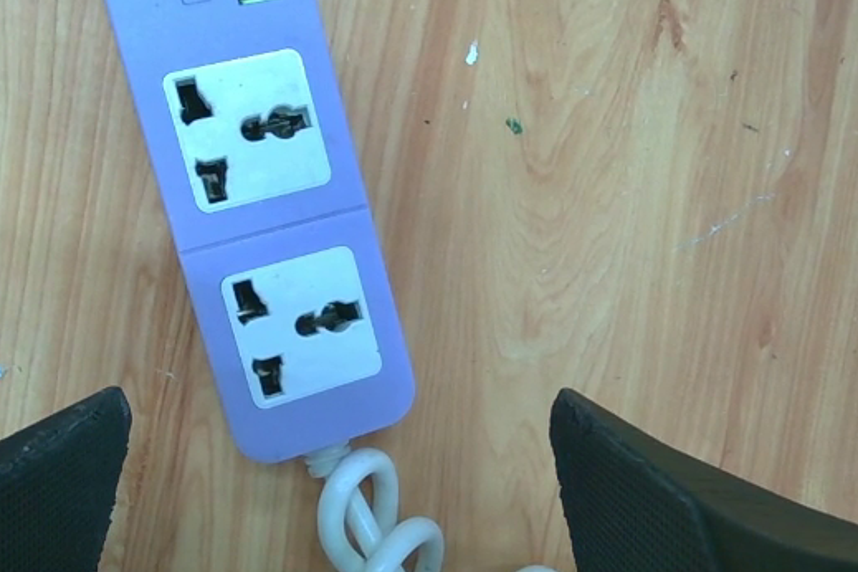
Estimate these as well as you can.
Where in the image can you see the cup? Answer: The camera can't see the cup from here.
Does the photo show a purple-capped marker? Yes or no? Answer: No
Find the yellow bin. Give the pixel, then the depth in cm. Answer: There isn't a yellow bin in this view.
